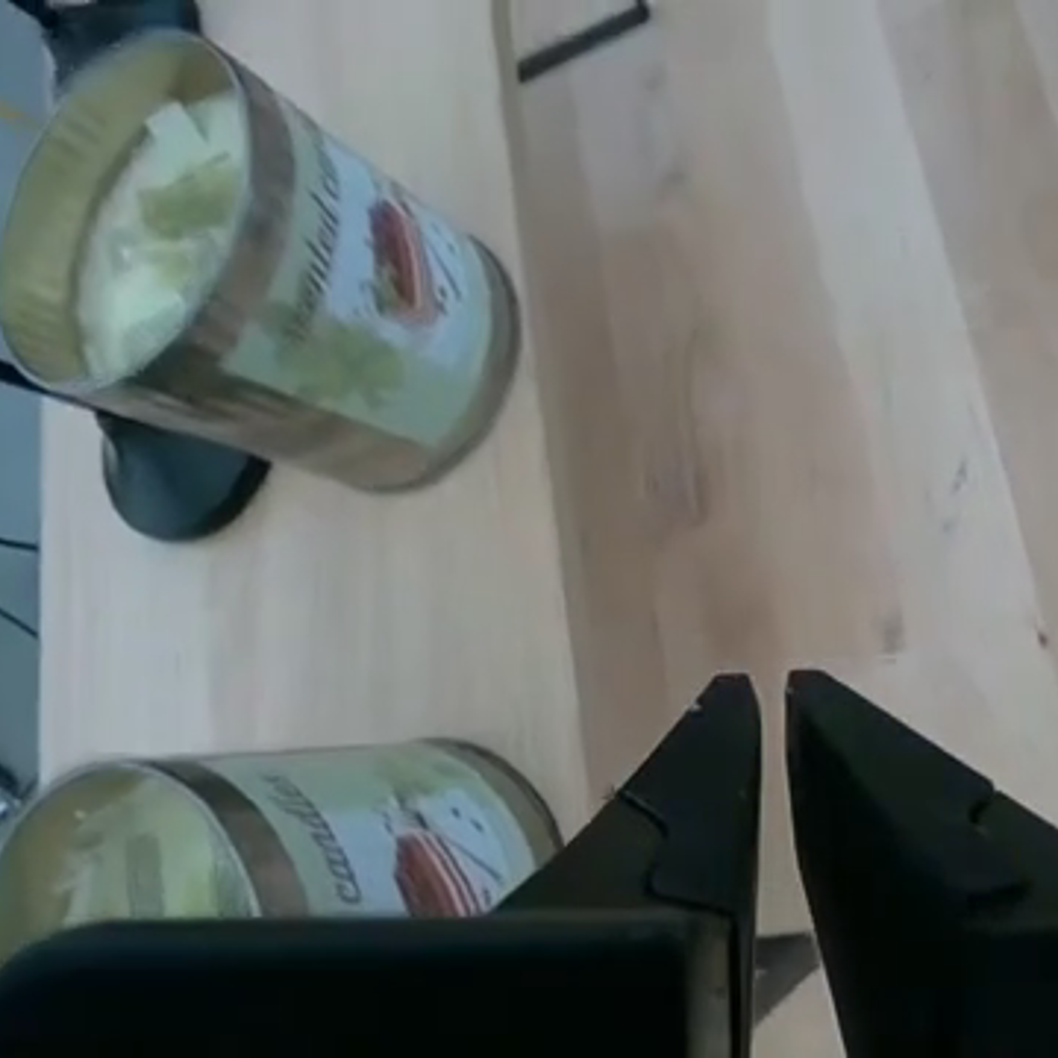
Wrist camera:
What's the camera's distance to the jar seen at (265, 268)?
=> 17.2 cm
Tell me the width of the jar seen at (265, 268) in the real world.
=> 6.6 cm
